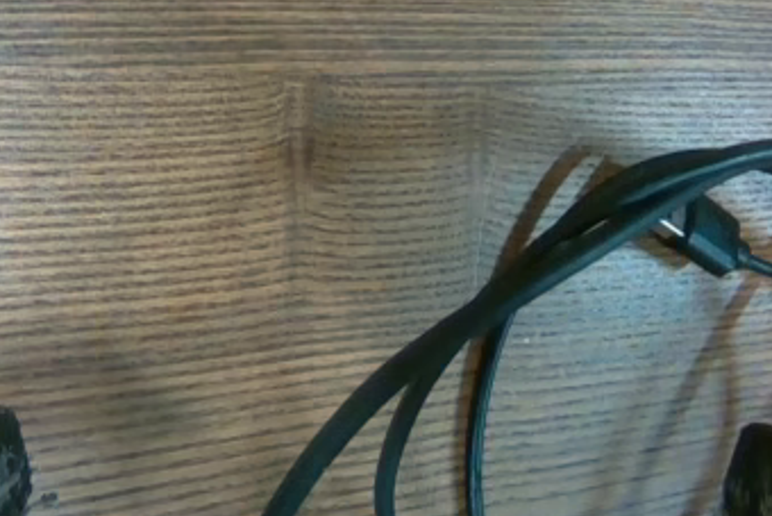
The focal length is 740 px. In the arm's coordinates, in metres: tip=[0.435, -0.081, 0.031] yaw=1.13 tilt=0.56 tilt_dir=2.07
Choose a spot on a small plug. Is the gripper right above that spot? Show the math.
Small plug: at (695, 232)
Going straight down, the gripper lands at: (300, 372)
Error right in the image ≈ 0.088 m
Error up in the image ≈ 0.025 m
Image right, in the arm's axes = (cos(yaw), sin(yaw)) = (cos(1.13), sin(1.13)) = (0.427, 0.904)
Image up, in the arm's axes = (-sin(yaw), cos(yaw)) = (-0.904, 0.427)
Move = error right × image right + error up × image up = 0.088 × (0.427, 0.904) + 0.025 × (-0.904, 0.427) = (0.015, 0.090) m
Target = tip + move = (0.435, -0.081) + (0.015, 0.090) = (0.450, 0.009) m
Length of the move = √(0.015² + 0.090²) = 0.091 m
Lined up (within 0.02 m)? 0.091 ≥ 0.02, so no
